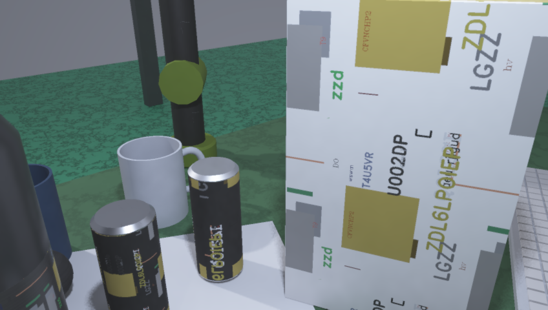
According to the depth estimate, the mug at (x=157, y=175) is 538 mm from the camera.
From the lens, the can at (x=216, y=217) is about 433 mm away.
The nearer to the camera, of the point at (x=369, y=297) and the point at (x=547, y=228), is the point at (x=369, y=297).
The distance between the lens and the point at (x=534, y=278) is 452 mm.
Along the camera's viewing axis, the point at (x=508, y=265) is 497 mm out.
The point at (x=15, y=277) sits 246 mm from the camera.
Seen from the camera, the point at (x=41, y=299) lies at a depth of 266 mm.
